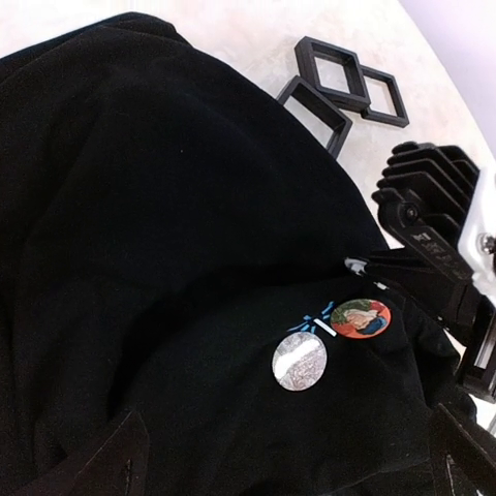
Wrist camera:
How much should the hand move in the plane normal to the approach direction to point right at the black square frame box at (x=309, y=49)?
2.7 centimetres right / 12.6 centimetres up
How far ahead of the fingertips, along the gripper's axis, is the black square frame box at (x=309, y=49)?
30.4 centimetres
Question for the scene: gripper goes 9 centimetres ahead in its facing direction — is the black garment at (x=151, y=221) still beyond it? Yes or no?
yes
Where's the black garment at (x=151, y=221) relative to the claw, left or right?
left
